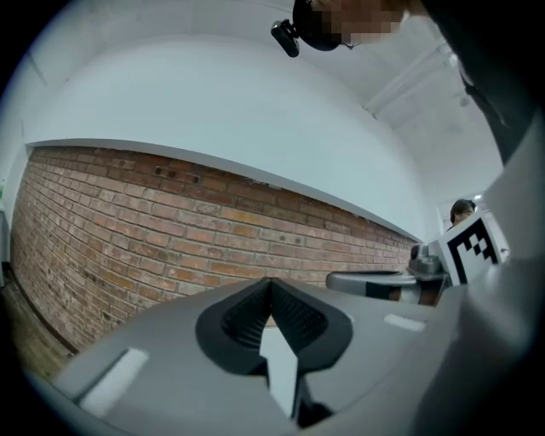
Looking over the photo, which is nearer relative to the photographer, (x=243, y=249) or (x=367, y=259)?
(x=243, y=249)

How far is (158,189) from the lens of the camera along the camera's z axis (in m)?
0.447

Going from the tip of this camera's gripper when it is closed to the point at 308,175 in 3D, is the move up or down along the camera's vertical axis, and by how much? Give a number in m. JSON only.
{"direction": "up", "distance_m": 0.231}

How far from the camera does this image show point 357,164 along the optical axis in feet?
2.230

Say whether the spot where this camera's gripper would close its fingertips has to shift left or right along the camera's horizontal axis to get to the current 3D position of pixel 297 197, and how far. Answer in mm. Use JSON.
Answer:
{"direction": "right", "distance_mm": 127}

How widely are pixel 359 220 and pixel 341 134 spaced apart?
597 millimetres

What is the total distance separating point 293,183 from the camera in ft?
1.725

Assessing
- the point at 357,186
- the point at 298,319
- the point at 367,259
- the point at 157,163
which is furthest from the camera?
the point at 367,259

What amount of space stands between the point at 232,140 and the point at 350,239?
850 mm

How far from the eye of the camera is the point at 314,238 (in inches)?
25.80

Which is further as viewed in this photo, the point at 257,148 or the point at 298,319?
the point at 257,148

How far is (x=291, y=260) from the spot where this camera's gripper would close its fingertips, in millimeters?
513

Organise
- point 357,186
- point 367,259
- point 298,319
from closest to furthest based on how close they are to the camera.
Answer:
1. point 298,319
2. point 357,186
3. point 367,259

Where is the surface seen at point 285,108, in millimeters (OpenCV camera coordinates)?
(75, -576, 562)

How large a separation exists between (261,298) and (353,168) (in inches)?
32.63

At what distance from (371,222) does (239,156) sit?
1.034 metres

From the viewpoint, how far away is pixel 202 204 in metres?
0.503

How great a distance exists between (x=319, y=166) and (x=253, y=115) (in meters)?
0.384

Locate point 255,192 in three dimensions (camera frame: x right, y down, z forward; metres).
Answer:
(-0.076, -0.113, 0.587)

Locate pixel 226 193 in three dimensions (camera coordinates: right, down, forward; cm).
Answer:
(-19.6, -10.3, 54.4)

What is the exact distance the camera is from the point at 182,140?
37.7 cm

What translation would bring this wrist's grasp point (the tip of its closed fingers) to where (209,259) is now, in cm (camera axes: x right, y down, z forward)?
(-25.6, 11.7, 36.8)

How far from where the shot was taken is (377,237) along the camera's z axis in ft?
2.867

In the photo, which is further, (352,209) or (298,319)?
(352,209)

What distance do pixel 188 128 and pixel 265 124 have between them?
0.319m

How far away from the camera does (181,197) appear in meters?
0.478

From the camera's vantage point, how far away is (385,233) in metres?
0.928
